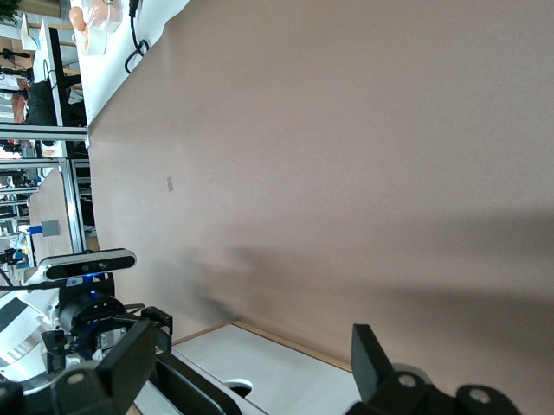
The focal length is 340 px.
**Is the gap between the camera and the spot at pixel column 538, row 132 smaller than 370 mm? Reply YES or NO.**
YES

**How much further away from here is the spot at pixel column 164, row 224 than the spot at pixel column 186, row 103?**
108 mm

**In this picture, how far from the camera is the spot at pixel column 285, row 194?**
407 mm

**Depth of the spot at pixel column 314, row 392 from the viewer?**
322 mm

